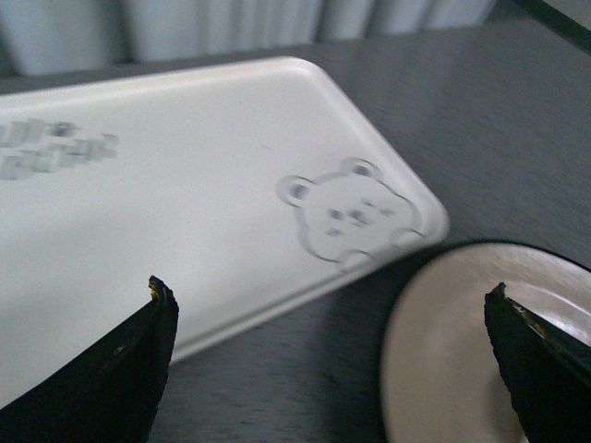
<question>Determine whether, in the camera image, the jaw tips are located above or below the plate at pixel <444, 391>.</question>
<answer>above</answer>
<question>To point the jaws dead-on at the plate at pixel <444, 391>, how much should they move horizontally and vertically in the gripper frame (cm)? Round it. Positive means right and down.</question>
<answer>[8, 12]</answer>
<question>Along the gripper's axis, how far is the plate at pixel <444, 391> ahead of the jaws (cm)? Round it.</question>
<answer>6</answer>
